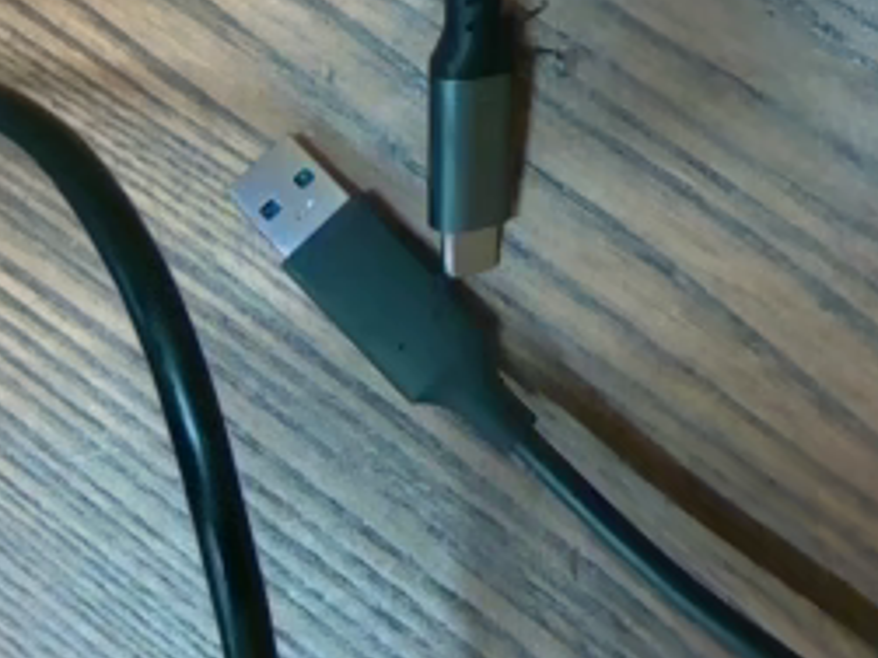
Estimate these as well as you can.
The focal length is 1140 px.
The camera sees the black usb-a plug at (383, 292) at a depth of 15 cm.
The length of the black usb-a plug at (383, 292) is about 5 cm.
